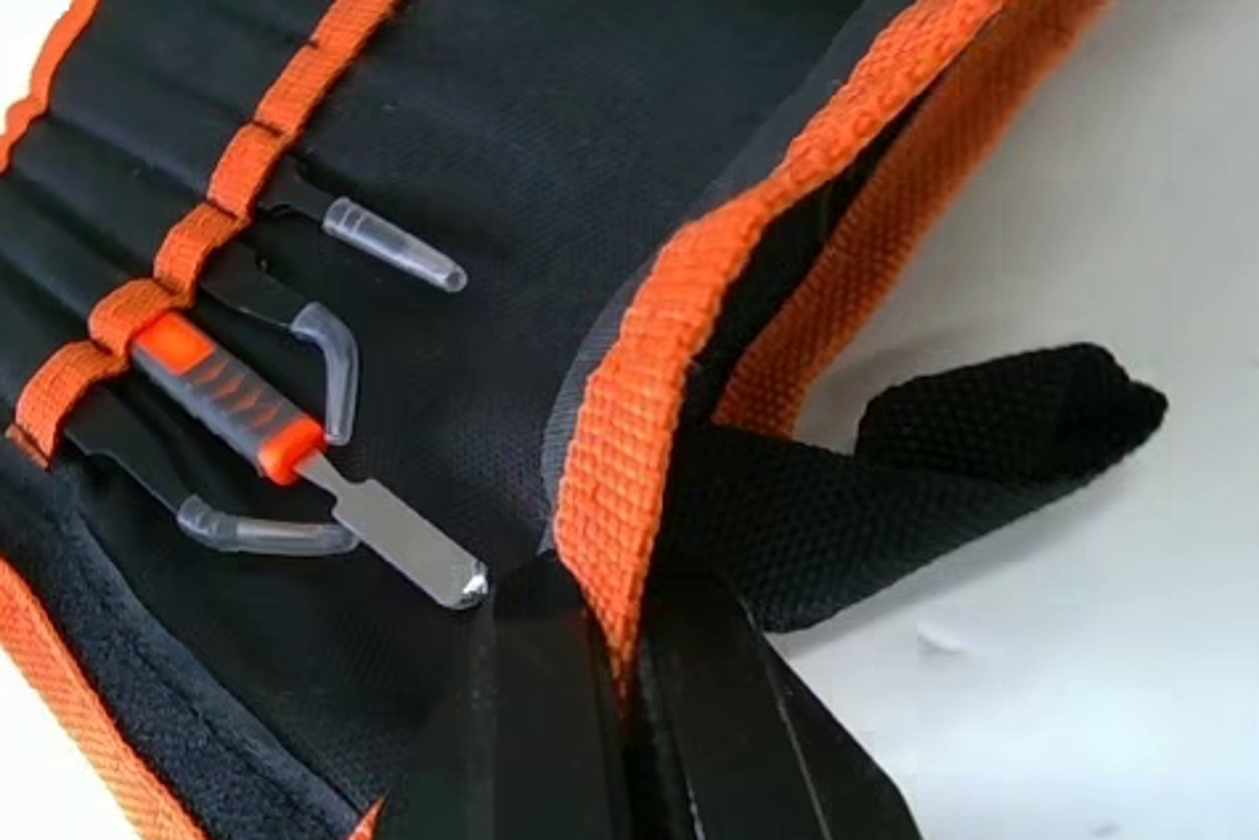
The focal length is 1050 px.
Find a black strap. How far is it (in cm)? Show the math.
Pixel: (966, 449)
Edges: (893, 388), (932, 561)
Size in pixels = sqrt((932 - 893)^2 + (561 - 388)^2) = 177 px
True size: about 1.9 cm
Depth = focal length * true size / size in pixels = 1050 * 1.9 / 177 = 11.3 cm
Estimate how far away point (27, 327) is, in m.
0.169
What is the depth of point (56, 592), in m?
0.149
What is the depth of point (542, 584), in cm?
8.3
